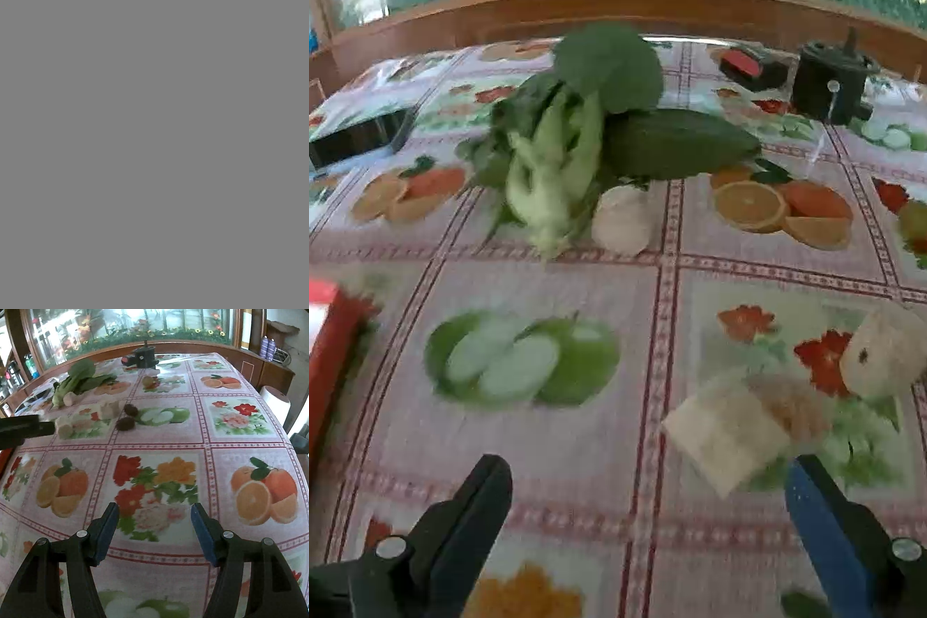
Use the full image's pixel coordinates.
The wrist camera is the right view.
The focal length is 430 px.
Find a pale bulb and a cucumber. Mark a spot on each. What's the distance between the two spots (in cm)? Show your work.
Pale bulb: pixel (622, 217), depth ≈ 18.8 cm
Cucumber: pixel (682, 144), depth ≈ 24.5 cm
Offset across the image ≈ 7.5 cm
Depth offset = 24.5 - 18.8 = 5.7 cm
Total distance = sqrt(offset across the image^2 + depth offset^2) = sqrt(7.5^2 + 5.7^2) = 9.4 cm
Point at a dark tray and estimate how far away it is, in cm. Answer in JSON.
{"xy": [361, 133], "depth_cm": 27.9}
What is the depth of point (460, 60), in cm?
36.1
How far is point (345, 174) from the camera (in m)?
0.26
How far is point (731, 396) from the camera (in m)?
0.14
